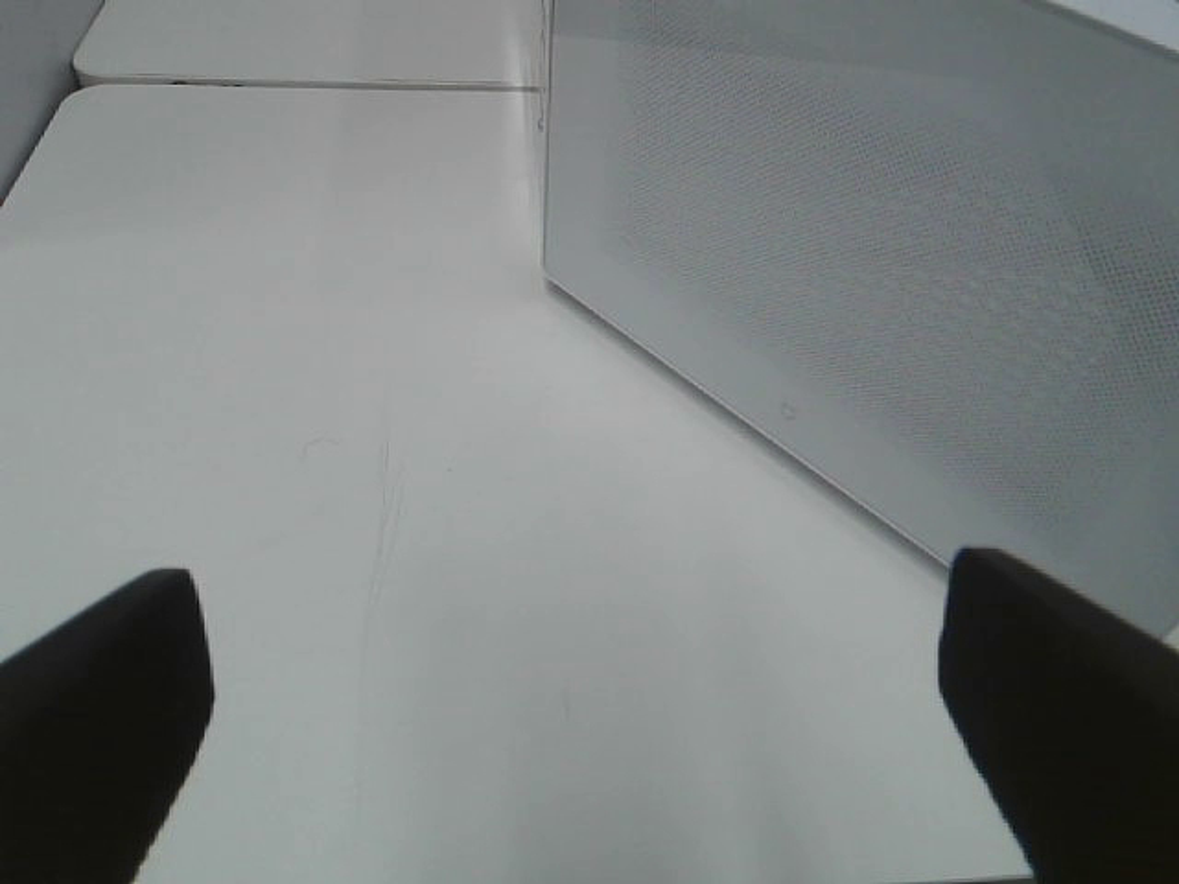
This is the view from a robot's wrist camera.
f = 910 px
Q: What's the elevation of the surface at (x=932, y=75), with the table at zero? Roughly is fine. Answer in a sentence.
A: Its height is 21 centimeters.
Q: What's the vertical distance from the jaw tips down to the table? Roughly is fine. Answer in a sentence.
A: The tips are 24 centimeters up.
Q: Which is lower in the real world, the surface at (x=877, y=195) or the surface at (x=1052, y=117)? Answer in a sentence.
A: The surface at (x=877, y=195) is lower.
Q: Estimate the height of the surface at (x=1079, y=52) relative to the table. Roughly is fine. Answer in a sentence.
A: It's 23 centimeters up.
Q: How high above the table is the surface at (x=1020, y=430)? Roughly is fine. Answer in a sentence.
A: Its height is 10 centimeters.
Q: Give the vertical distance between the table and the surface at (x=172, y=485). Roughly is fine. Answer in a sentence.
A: Its height is 0 centimeters.
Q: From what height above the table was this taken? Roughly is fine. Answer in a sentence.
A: The camera is at 35 centimeters.
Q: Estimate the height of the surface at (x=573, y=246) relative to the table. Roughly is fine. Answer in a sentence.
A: Its height is 4 centimeters.
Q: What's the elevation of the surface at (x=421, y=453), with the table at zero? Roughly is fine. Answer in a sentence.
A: It's 0 centimeters up.
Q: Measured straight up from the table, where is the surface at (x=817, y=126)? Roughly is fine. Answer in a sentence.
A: It's 17 centimeters up.
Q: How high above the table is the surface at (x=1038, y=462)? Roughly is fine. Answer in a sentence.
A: Its height is 10 centimeters.
